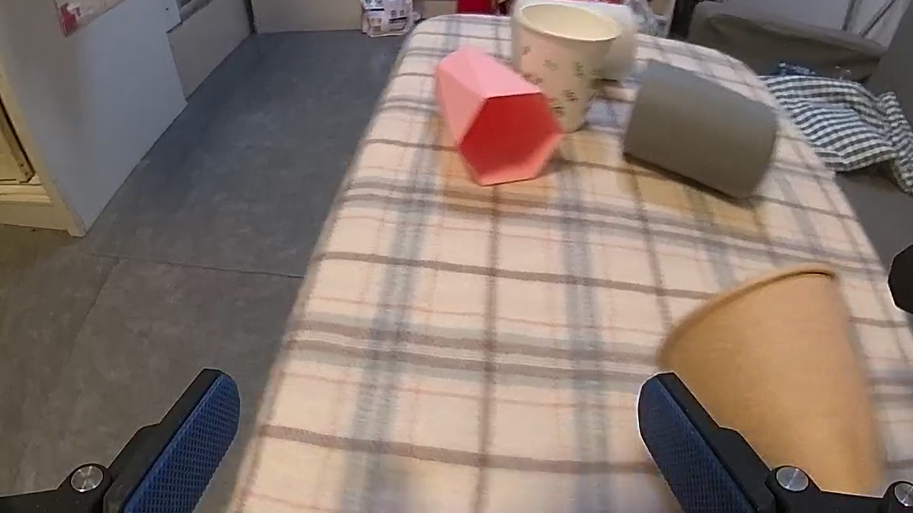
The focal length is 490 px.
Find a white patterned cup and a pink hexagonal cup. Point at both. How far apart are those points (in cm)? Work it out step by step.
White patterned cup: pixel (563, 44), depth ~ 29.4 cm
Pink hexagonal cup: pixel (505, 132), depth ~ 28.1 cm
Difference in the image plane ~ 7.7 cm
Depth difference = 29.4 - 28.1 = 1.3 cm
Total distance = sqrt(difference in the image plane**2 + depth difference**2) = sqrt(7.7**2 + 1.3**2) = 7.8 cm
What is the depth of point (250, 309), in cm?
85.6
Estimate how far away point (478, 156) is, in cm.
28.7
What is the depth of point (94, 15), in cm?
89.1
